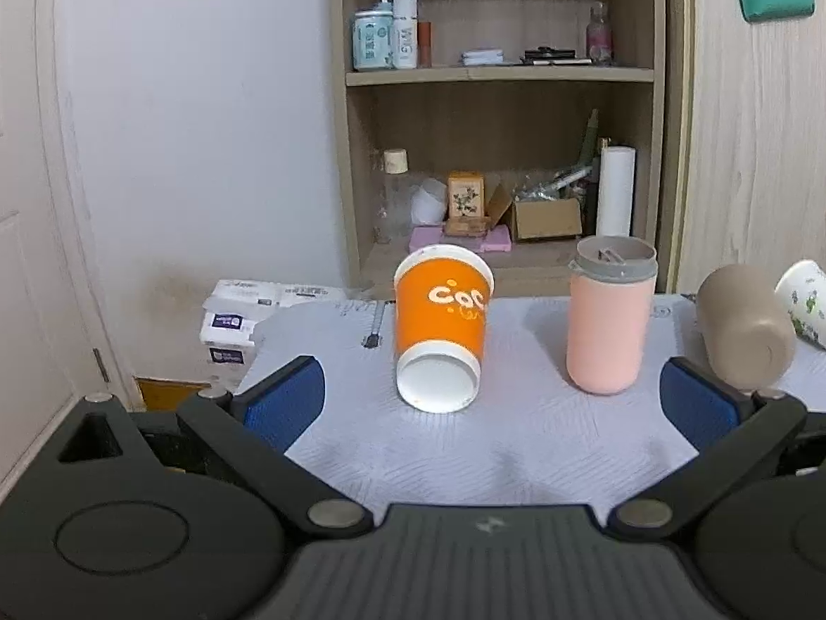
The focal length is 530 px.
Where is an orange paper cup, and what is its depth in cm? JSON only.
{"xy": [442, 285], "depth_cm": 40.8}
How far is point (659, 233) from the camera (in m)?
0.801
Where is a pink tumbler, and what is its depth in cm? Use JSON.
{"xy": [614, 269], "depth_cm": 33.9}
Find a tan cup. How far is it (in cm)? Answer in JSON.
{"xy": [744, 324], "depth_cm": 35.6}
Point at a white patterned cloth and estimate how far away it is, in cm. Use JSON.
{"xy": [532, 441], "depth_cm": 33.6}
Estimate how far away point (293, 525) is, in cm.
5.8
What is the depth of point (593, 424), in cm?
35.1
